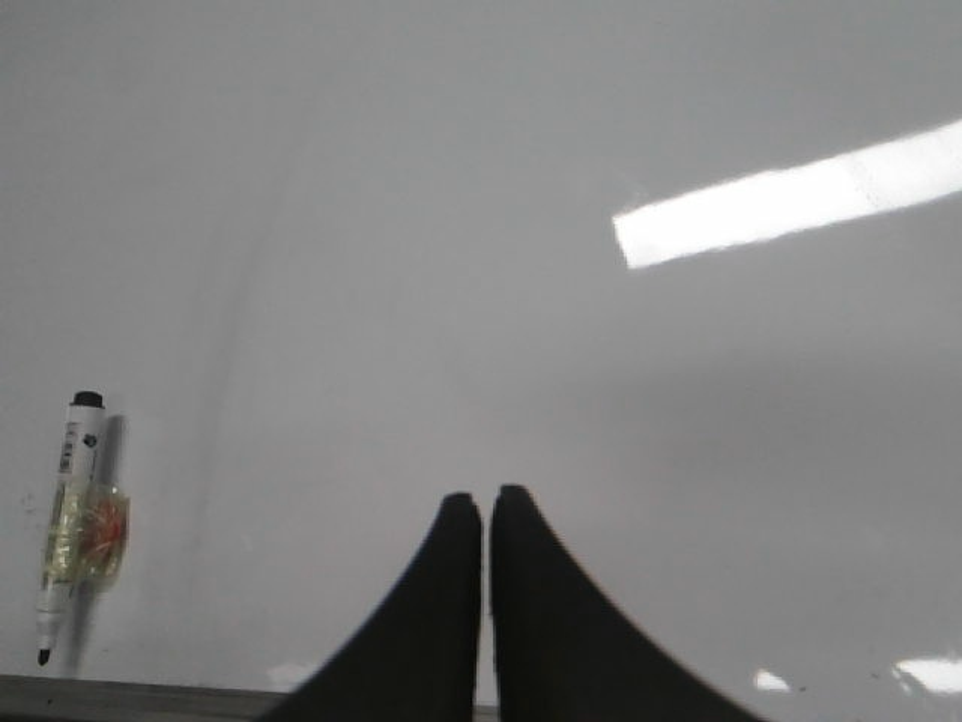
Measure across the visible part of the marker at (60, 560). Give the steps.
Actual size ≈ 13.4 cm
Opposite edges: (43, 664), (89, 391)
Size in the image = √((89 − 43)² + (664 − 391)²) = 277 px
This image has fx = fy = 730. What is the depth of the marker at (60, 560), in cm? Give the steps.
Distance from the camera = focal length × actual size ÷ size in the image = 730 × 13.4 ÷ 277 = 35.3 cm
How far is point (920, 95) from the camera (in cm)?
28.4
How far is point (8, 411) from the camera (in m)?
0.44
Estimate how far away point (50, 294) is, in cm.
44.9
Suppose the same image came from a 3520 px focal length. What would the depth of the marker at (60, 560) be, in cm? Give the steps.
Distance from the camera = focal length × actual size ÷ size in the image = 3520 × 13.4 ÷ 277 = 170.3 cm
